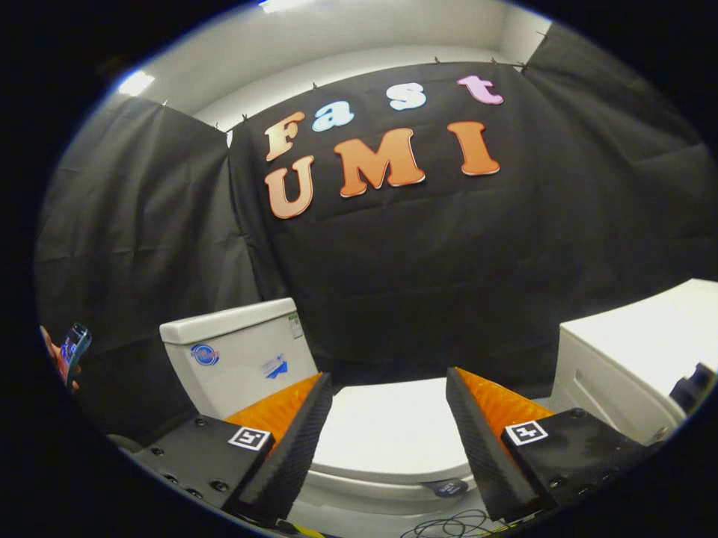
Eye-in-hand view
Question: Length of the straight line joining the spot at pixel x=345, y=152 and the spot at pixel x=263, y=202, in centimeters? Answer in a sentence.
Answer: The spot at pixel x=345, y=152 and the spot at pixel x=263, y=202 are 60.5 cm apart.

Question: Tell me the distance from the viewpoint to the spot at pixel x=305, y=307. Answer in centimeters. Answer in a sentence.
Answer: The spot at pixel x=305, y=307 lies at roughly 133.7 cm from the camera.

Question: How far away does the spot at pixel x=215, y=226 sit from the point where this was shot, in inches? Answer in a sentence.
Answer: The z-distance from the camera to the spot at pixel x=215, y=226 is 46.6 in.

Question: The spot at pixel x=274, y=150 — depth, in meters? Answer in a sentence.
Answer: The spot at pixel x=274, y=150 appears at a camera distance of 1.308 m.

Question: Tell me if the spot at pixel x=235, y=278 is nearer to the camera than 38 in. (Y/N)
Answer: N

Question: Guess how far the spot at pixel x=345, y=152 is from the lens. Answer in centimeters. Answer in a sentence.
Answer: The range from the camera to the spot at pixel x=345, y=152 is 114.0 cm.

